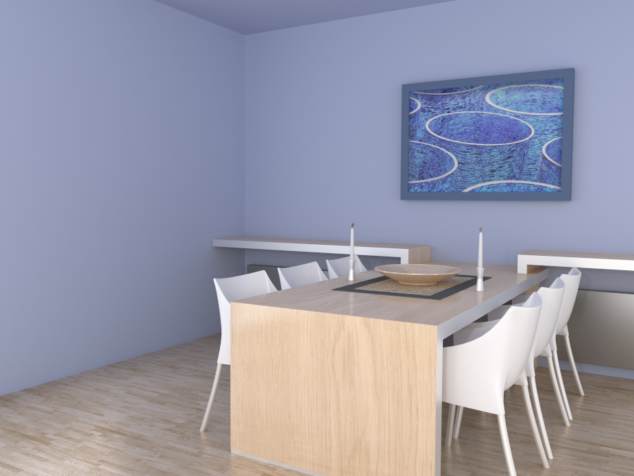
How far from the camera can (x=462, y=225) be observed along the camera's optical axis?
4634 mm

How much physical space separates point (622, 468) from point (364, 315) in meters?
1.39

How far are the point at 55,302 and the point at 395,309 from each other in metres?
2.45

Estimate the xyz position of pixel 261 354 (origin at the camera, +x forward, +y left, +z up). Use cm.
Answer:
(275, 25, -53)

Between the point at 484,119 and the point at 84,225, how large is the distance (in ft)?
9.62

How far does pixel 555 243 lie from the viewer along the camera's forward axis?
169 inches

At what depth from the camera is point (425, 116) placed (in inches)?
184

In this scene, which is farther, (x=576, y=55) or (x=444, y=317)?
(x=576, y=55)

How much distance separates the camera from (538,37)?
14.0ft

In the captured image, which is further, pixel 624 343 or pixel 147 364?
pixel 147 364

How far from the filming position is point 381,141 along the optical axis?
4938 millimetres

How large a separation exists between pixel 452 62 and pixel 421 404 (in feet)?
10.00

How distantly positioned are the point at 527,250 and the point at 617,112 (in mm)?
1100

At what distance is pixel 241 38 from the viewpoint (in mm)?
5537

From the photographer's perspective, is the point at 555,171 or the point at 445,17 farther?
the point at 445,17

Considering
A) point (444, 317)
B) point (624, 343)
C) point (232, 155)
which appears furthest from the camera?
point (232, 155)

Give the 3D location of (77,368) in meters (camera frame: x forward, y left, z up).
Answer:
(4.15, 1.63, -0.89)

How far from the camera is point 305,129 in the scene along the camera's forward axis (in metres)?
5.30

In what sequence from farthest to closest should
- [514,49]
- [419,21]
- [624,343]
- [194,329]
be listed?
1. [194,329]
2. [419,21]
3. [514,49]
4. [624,343]

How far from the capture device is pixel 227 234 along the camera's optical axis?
548cm

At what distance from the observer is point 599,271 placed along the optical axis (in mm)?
4161

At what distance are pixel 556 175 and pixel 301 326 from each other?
2469 millimetres

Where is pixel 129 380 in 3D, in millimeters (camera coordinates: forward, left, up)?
(4009, 1231, -935)
